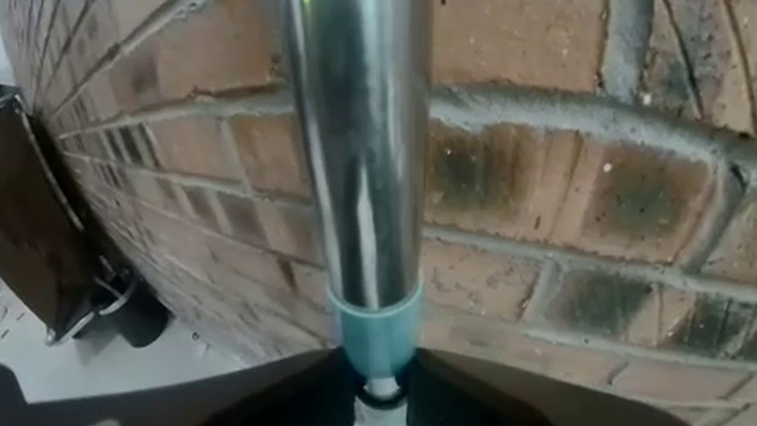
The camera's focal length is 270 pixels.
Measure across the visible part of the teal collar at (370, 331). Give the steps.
Physical size: about 2.8 cm
Endpoints: (338, 335), (419, 327)
Apparent size = sqrt((419 - 338)^2 + (335 - 327)^2) = 81 px
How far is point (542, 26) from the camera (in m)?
0.064
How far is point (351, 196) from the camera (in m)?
0.061
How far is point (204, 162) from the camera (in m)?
0.180
